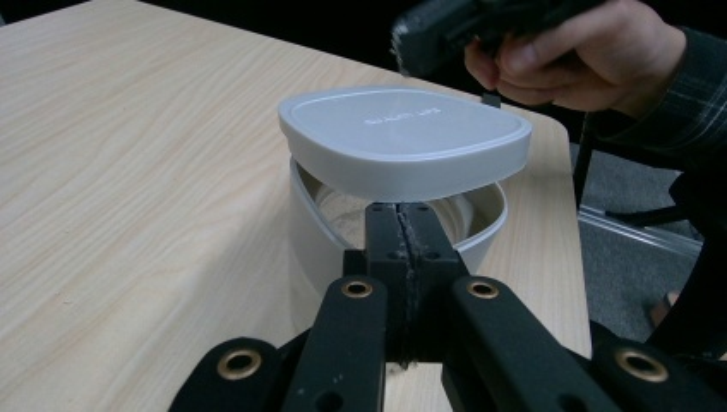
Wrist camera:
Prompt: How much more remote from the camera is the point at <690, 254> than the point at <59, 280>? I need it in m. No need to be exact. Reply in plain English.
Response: Relative to the camera, the point at <690, 254> is deeper than the point at <59, 280> by 1.04 m.

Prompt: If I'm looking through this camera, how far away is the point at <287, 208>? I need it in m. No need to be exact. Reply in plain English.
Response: The z-distance from the camera to the point at <287, 208> is 0.26 m.

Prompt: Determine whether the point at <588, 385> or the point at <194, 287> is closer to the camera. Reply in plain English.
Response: Between the point at <588, 385> and the point at <194, 287>, the one closer to the camera is the point at <588, 385>.

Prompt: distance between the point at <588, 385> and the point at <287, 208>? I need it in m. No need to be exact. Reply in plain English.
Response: The distance separating the point at <588, 385> and the point at <287, 208> is roughly 0.23 m.

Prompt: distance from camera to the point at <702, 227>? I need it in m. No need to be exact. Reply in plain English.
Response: From where the picture was taken, the point at <702, 227> is about 0.30 m away.

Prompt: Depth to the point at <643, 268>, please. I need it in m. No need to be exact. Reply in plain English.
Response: The photo places the point at <643, 268> at a depth of 1.18 m.

